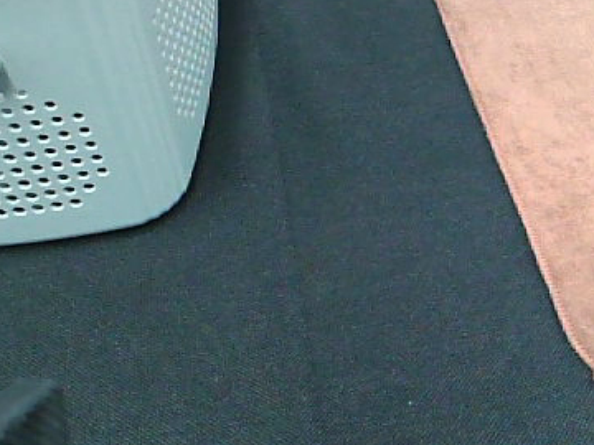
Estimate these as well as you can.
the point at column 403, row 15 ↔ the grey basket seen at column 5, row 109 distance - 31.2 cm
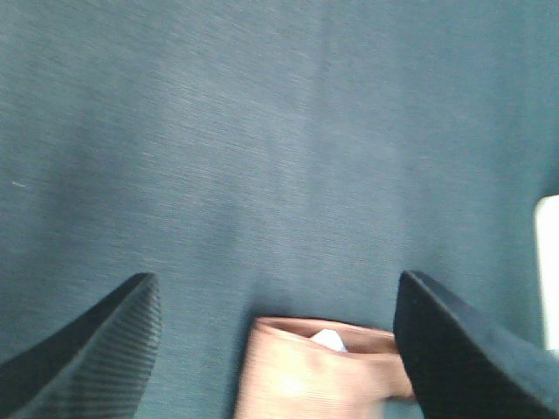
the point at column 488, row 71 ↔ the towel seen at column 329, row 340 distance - 36.9 cm
